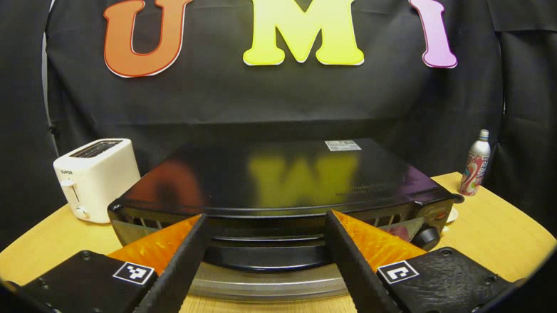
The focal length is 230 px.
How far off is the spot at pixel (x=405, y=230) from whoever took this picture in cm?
Around 17.2 cm.

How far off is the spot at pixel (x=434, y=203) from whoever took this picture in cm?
Around 16.1 cm.

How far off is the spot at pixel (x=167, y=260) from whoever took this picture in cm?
Around 8.8 cm.

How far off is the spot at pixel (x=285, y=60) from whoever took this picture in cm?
Around 52.3 cm.

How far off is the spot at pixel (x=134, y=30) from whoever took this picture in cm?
Around 44.2 cm.

